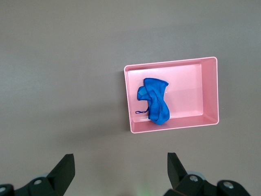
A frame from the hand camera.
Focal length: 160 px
In the pointing direction, the distance still to close between the jaws and the pink bin near column 171, row 62 is forty centimetres.
To bring the tool in line with the pink bin near column 171, row 62, nudge it right.
